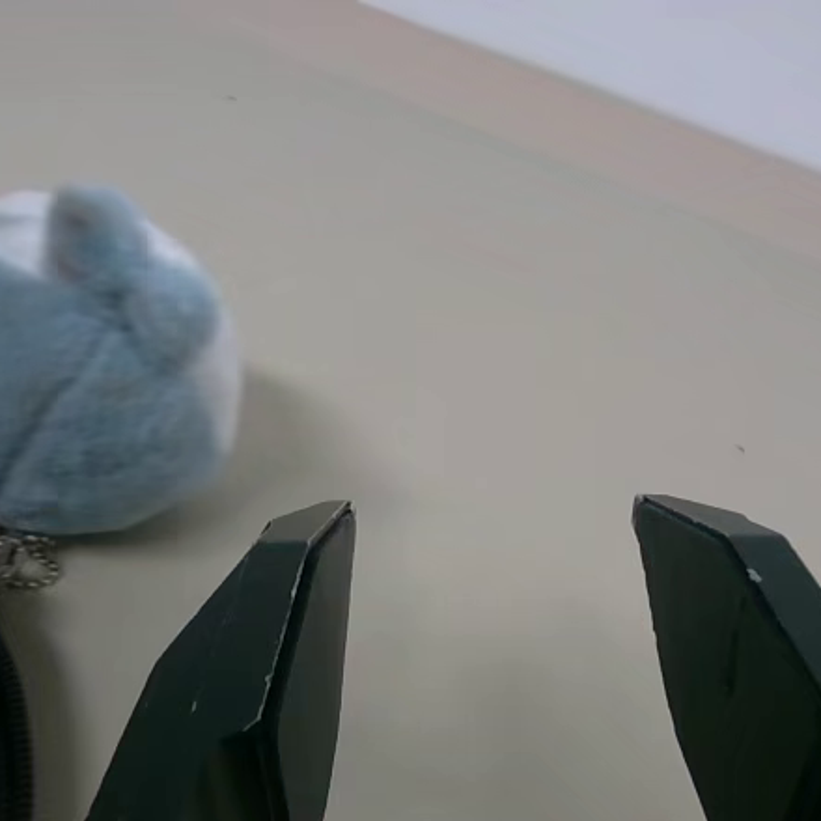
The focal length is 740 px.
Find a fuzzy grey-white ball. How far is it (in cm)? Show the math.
Position in the image: (73, 381)
Edges: (4, 199), (133, 523)
Size in the image = √((133 - 4)² + (523 - 199)²) = 349 px
Physical size ≈ 7.0 cm
Distance = focal length × physical size / size in the image = 740 × 7.0 / 349 = 14.8 cm
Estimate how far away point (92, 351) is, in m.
0.14
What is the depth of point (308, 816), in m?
0.07
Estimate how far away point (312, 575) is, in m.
0.07
